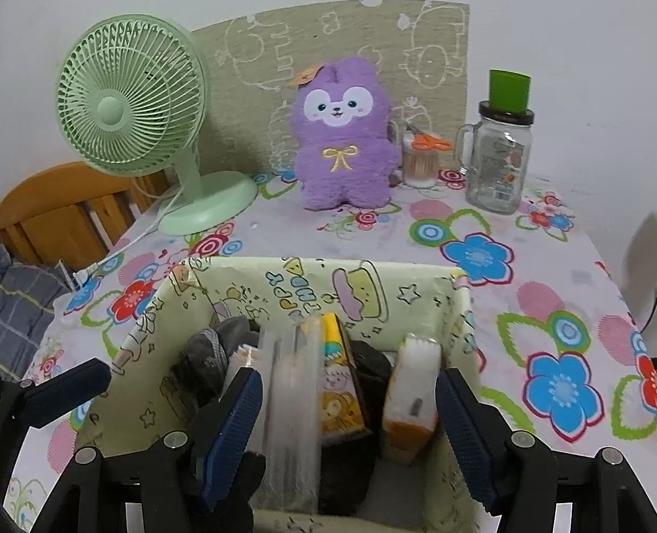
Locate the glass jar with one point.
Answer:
(503, 160)

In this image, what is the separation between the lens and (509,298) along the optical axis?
0.281m

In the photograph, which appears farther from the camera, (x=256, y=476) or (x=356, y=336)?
(x=356, y=336)

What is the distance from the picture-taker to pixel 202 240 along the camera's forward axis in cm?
42.4

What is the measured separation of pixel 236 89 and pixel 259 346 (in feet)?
1.501

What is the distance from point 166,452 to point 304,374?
11.3 centimetres

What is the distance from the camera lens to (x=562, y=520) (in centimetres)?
12.4

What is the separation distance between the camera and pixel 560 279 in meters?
0.290

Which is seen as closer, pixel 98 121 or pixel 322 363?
pixel 322 363

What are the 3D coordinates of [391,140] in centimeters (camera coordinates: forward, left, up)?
(41.8, -8.4, 17.2)

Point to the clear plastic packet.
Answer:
(292, 405)

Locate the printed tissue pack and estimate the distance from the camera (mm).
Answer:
[340,384], 165 mm

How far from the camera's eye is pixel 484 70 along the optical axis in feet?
1.272

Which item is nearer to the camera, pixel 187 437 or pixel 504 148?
pixel 187 437

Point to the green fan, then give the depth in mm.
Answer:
(138, 107), 285 mm

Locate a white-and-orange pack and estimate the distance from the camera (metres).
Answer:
(412, 400), 0.143 metres

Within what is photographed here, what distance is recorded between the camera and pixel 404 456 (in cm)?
16.3

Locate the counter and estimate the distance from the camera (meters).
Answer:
(537, 256), 0.321 meters

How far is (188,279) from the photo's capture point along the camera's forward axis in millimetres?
223

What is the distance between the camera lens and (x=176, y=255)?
40.5 centimetres

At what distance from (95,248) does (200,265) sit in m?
0.748

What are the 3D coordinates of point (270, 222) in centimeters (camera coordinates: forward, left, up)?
(43.1, 7.7, 5.8)

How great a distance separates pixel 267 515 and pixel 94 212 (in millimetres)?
851
